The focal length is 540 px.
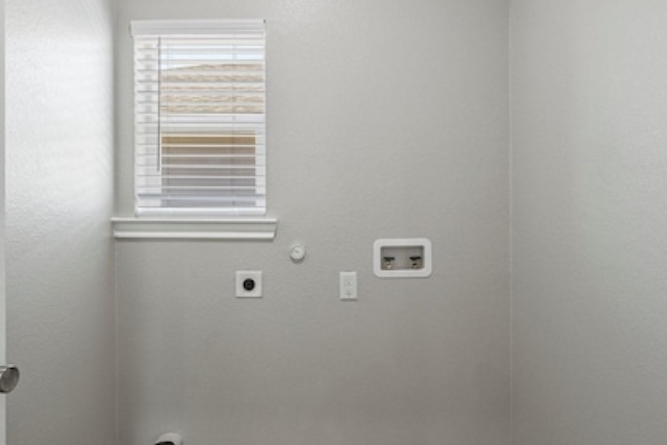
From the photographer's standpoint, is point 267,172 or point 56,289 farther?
point 267,172

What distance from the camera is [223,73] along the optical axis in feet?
7.55

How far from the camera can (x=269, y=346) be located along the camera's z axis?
2298 millimetres

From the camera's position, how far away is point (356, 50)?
2.30m

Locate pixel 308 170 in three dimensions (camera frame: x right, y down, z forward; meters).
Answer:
(-0.11, -0.22, 2.30)

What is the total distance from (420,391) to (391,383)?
131mm

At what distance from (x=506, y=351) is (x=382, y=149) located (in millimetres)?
1008

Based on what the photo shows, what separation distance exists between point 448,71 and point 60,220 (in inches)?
64.0

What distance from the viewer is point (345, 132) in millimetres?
2301

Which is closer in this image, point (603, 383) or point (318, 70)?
point (603, 383)

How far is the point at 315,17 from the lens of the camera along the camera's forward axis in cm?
229

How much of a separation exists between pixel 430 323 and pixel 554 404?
22.4 inches

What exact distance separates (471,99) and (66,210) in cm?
165

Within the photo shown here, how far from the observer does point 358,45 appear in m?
2.30

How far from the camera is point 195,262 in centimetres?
229

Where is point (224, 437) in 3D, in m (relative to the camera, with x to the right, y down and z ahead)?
(-0.46, 0.91, 2.29)

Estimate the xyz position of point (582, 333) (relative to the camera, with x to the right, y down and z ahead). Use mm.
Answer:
(778, 349, 1742)

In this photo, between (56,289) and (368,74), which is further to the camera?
(368,74)

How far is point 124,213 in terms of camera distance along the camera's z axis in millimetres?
2279

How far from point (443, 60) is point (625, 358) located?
4.48 feet

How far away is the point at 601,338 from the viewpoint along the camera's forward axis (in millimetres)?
1629
